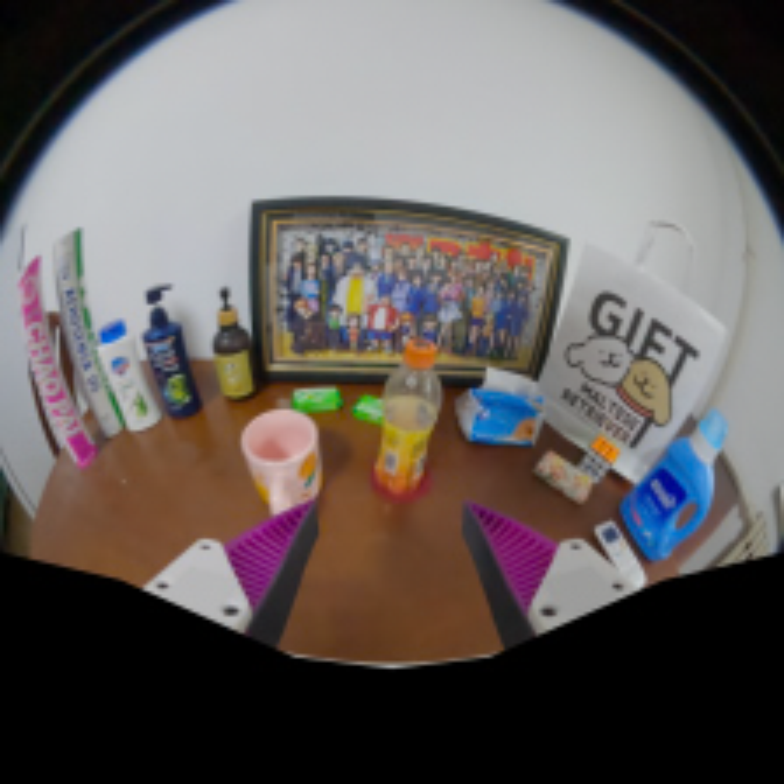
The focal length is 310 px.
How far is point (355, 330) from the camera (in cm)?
56.4
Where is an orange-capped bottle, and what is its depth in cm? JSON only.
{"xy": [411, 425], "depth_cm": 32.2}
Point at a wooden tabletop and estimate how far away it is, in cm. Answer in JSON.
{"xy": [176, 491], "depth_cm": 34.4}
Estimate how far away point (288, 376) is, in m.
0.578
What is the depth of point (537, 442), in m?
0.515
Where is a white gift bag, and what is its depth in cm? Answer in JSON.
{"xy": [635, 351], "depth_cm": 38.3}
